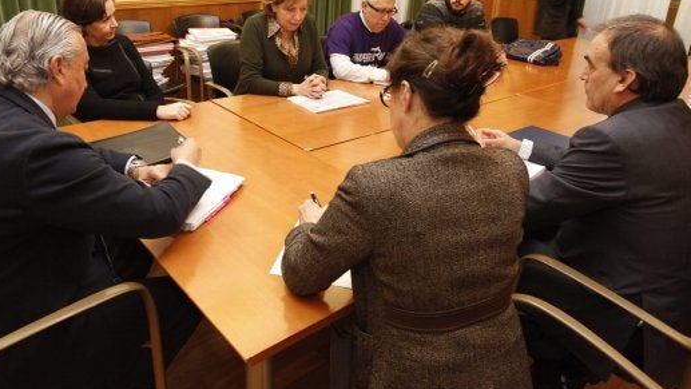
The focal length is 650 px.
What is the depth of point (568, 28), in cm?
476.5
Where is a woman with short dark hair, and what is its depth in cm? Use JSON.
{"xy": [114, 63], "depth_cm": 266.3}
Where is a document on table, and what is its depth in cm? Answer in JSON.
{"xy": [337, 282], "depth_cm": 160.3}
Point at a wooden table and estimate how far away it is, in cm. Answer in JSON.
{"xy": [313, 122], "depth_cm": 249.4}
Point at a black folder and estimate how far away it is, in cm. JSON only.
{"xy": [146, 142], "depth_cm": 219.3}
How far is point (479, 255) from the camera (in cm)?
141.0
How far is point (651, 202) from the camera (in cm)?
170.9
